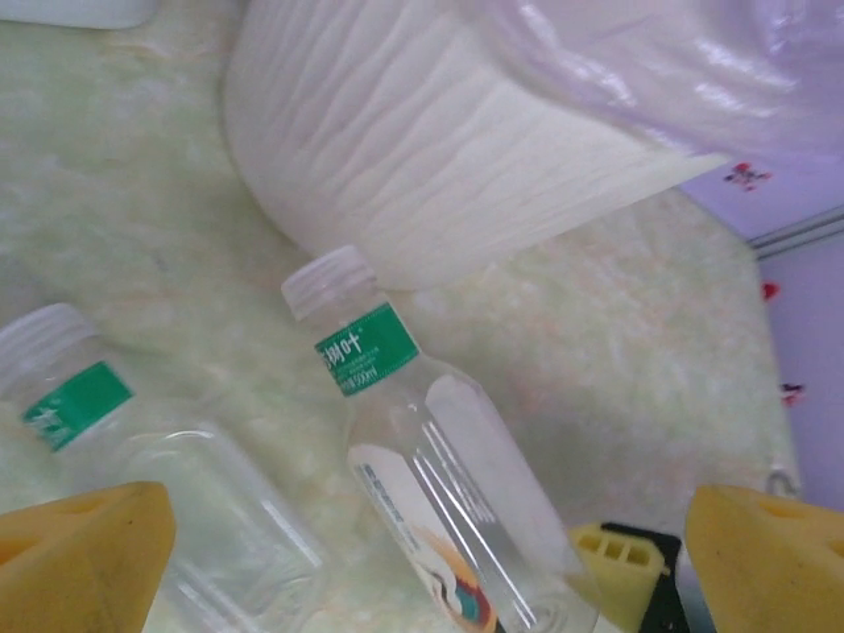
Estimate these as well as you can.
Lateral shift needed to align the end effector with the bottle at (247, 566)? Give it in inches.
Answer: Left by 3.5 in.
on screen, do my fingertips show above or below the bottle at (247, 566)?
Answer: Above.
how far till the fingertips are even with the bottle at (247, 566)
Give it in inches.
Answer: About 3.6 in.
